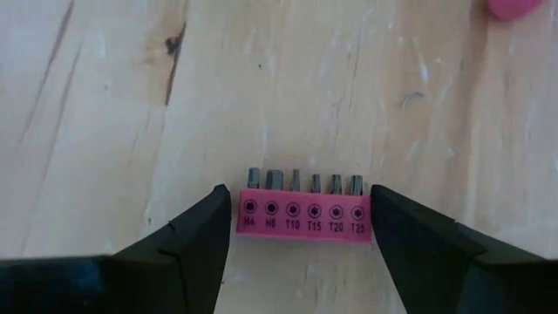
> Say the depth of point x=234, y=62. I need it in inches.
4.9
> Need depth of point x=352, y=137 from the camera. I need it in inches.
4.6
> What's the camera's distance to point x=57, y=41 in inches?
4.9
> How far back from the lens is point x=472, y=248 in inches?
2.5
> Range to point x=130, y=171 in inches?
4.6
